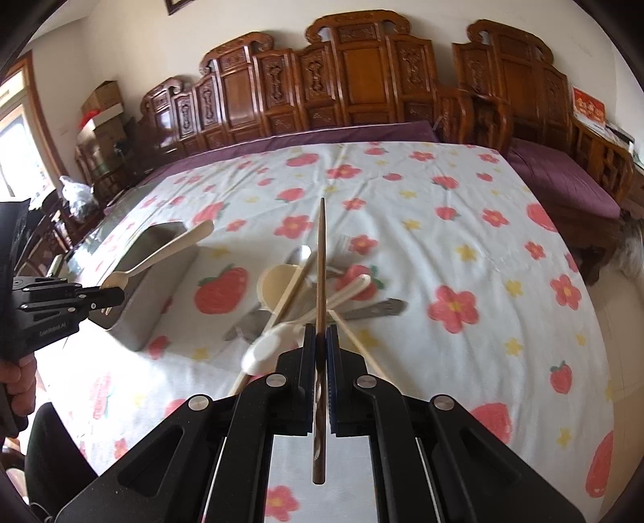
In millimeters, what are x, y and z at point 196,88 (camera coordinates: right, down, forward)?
(-787, -1160, 1100)

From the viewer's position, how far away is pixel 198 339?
25.0 centimetres

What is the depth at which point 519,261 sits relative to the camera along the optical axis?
0.235m

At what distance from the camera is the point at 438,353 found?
19.3 cm

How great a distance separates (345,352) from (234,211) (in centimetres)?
39.8

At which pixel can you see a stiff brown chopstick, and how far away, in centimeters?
(320, 258), 16.7 centimeters

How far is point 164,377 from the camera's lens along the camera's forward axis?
221 millimetres

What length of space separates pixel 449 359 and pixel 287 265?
0.618ft

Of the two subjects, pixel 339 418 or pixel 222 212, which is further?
pixel 222 212

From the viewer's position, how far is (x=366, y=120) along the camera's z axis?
1.024 metres

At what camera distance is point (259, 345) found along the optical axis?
201mm

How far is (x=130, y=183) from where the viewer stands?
1358mm

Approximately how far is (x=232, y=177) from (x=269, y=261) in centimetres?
36.2

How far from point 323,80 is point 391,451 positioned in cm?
133.9

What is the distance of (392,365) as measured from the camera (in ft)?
0.643

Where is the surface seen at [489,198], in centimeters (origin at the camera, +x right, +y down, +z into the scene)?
(27.7, -12.0, 32.6)

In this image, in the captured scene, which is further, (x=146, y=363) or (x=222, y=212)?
(x=222, y=212)

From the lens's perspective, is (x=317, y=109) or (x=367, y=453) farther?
(x=317, y=109)
